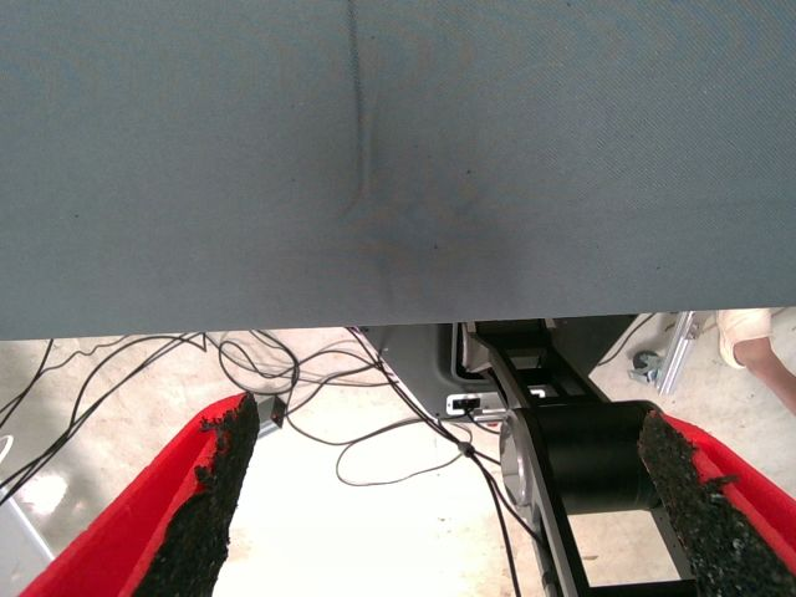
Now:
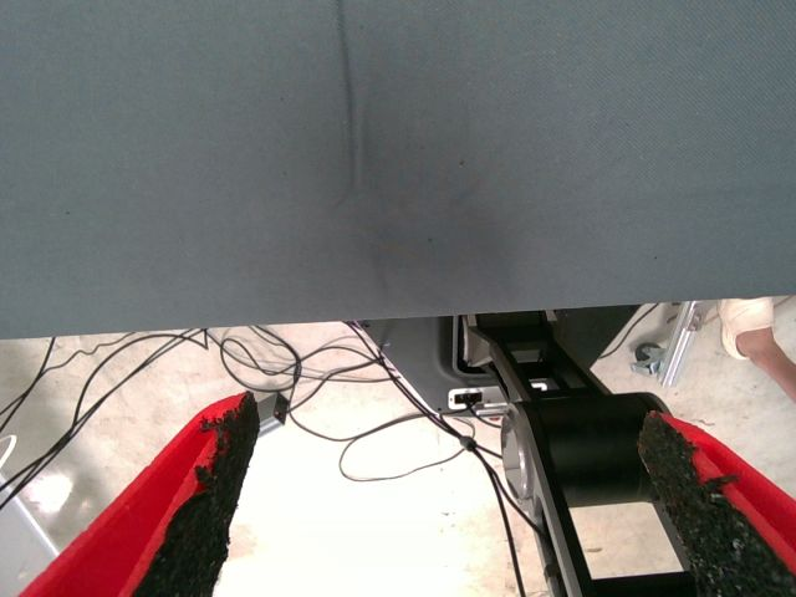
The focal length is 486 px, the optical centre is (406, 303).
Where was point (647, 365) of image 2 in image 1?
[645, 372]
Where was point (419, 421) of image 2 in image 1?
[417, 425]
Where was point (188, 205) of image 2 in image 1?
[196, 210]
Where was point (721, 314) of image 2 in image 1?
[719, 323]
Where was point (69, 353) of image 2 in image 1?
[66, 354]
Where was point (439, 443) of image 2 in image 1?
[437, 448]
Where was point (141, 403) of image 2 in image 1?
[138, 405]
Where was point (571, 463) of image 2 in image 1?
[570, 470]
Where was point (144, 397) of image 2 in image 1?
[142, 398]
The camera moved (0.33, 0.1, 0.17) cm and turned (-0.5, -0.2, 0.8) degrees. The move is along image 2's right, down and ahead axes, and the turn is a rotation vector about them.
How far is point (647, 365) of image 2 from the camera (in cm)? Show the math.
Same point in image 1: (645, 372)
Lens distortion: small
Without the rotation = (645, 372) rotated by (0.5, 0.2, -0.8) degrees = (648, 364)
Disparity in x = 648 - 647 = 1 px, too small to triangulate
Depth ≈ 133.3 cm
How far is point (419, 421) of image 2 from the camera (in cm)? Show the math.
Same point in image 1: (417, 425)
Lens distortion: small
Without the rotation = (417, 425) rotated by (0.5, 0.2, -0.8) degrees = (420, 420)
Disparity in x = 420 - 419 = 1 px, too small to triangulate
Depth ≈ 148.9 cm
